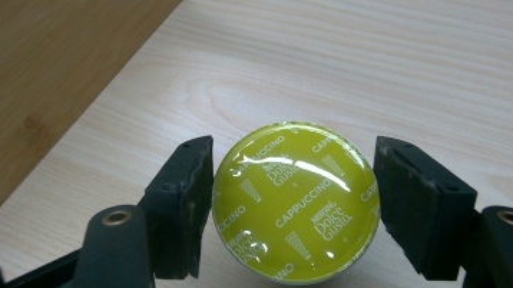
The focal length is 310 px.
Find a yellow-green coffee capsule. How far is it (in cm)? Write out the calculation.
Location: (297, 204)
Opposite edges: (214, 203), (379, 203)
Apparent size = 379 − 214 = 165 px
Actual size ≈ 4.5 cm
Depth = focal length × actual size ÷ apparent size = 310 × 4.5 ÷ 165 = 8.5 cm
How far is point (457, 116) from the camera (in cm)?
17.3
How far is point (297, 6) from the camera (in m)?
0.23
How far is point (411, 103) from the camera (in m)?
0.18
